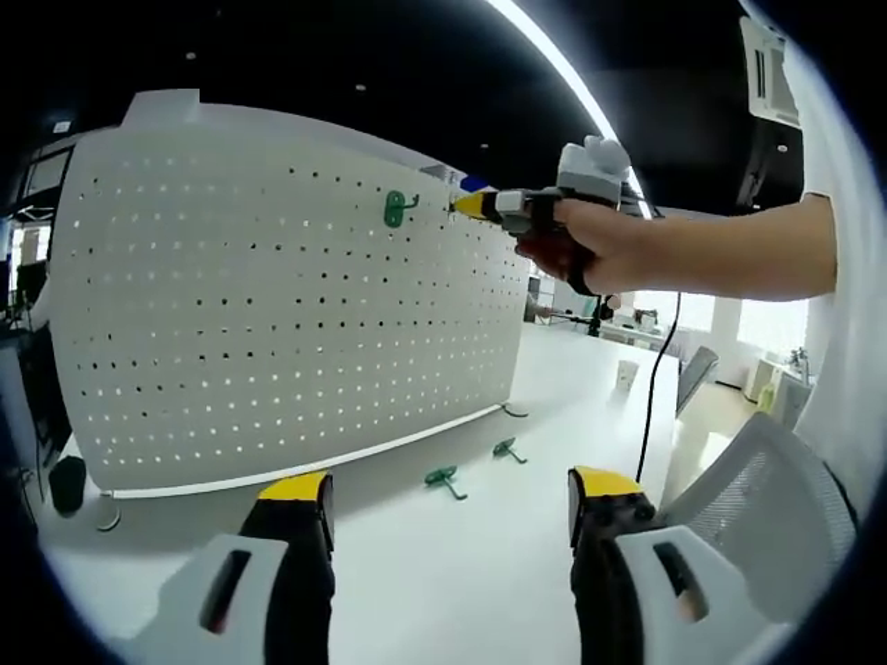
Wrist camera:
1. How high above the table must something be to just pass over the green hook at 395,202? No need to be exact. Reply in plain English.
It reaches 33cm.
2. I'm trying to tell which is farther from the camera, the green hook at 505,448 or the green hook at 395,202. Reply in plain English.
The green hook at 505,448 is deeper.
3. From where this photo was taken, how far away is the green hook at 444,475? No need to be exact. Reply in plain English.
33cm or so.
